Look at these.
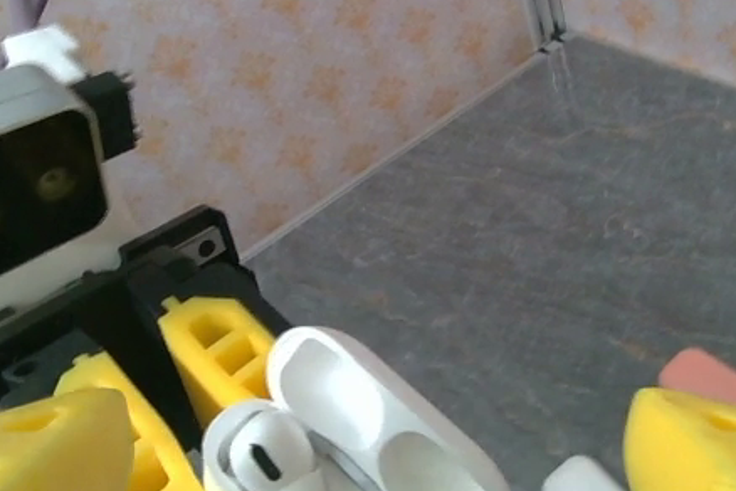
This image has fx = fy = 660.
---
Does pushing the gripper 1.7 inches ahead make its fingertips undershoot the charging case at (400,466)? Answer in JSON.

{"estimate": false}

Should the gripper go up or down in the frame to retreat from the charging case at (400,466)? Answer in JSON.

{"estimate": "up"}

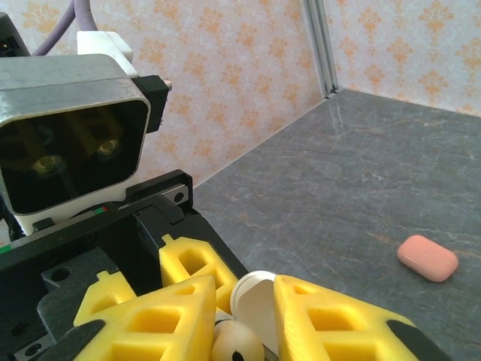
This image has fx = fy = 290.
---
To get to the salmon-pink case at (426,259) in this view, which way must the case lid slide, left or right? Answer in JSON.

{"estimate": "right"}

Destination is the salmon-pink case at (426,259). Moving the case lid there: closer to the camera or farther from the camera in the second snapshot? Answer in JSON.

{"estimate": "farther"}

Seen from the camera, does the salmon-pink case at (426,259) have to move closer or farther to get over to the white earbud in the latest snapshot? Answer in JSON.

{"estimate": "closer"}

